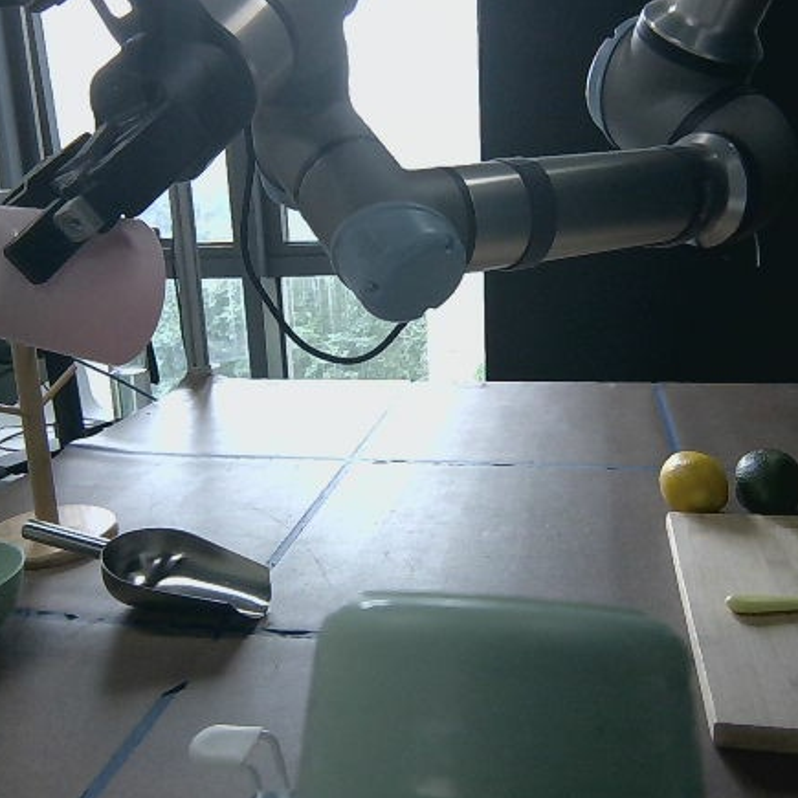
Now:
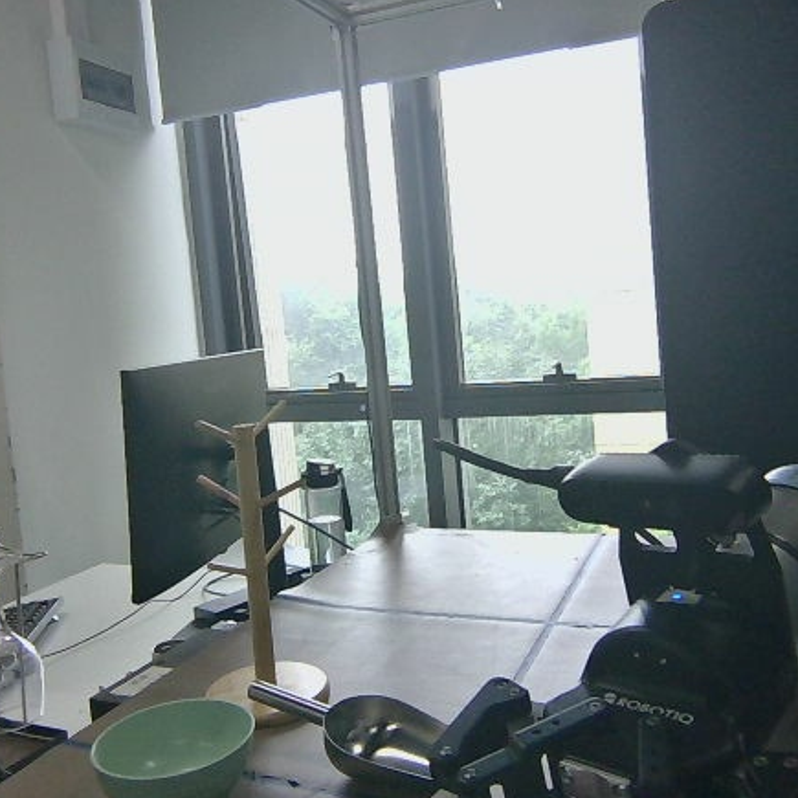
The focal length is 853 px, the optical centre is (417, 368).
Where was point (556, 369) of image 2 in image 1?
hidden
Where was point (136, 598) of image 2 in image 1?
out of view
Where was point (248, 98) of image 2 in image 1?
out of view
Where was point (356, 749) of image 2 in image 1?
[139, 579]
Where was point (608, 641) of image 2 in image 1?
moved
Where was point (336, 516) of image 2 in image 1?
[141, 368]
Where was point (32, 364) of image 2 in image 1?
out of view
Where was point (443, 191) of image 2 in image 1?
hidden
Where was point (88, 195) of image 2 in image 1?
out of view
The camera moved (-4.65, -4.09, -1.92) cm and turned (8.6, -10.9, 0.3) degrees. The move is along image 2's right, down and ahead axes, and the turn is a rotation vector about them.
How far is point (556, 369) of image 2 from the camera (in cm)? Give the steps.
In image 1: hidden, so can't triangulate
Depth by eye ≈ 298.3 cm
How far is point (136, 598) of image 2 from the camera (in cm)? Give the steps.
In image 1: out of view, so can't triangulate
Depth by eye ≈ 114.7 cm
